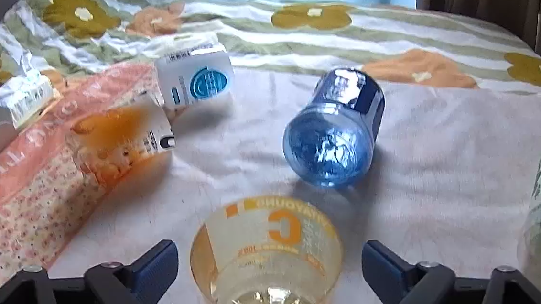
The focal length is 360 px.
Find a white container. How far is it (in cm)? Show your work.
Pixel: (191, 75)
Edge pixels: (159, 85), (230, 65)
Apparent size = sqrt((230 - 159)^2 + (85 - 65)^2) = 74 px
Real size: about 7.5 cm
Depth = focal length * real size / apparent size = 360 * 7.5 / 74 = 36.5 cm
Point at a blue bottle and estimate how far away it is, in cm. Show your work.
Pixel: (330, 140)
Edge pixels: (306, 106), (373, 153)
Apparent size = sqrt((373 - 306)^2 + (153 - 106)^2) = 82 px
Real size: about 5.6 cm
Depth = focal length * real size / apparent size = 360 * 5.6 / 82 = 24.6 cm
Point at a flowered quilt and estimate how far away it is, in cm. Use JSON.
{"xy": [64, 34], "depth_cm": 104.3}
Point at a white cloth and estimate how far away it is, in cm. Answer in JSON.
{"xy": [444, 192], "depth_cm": 24.9}
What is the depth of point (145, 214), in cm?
26.0
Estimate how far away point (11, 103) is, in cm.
64.4
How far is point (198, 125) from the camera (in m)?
0.34
